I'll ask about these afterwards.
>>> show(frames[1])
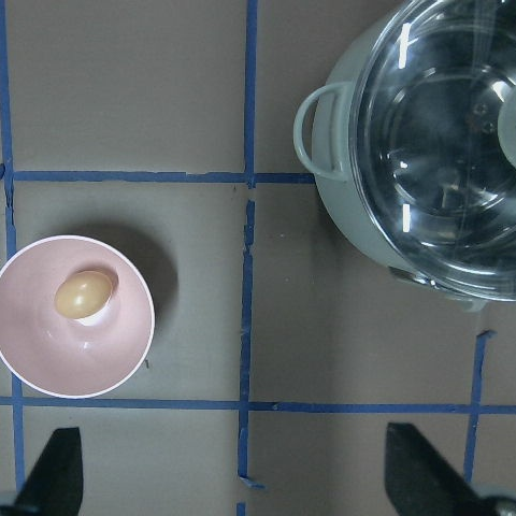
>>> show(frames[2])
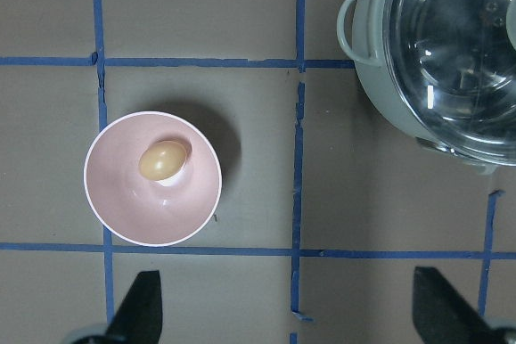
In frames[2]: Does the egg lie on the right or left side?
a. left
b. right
a. left
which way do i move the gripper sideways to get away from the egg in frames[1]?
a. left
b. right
b. right
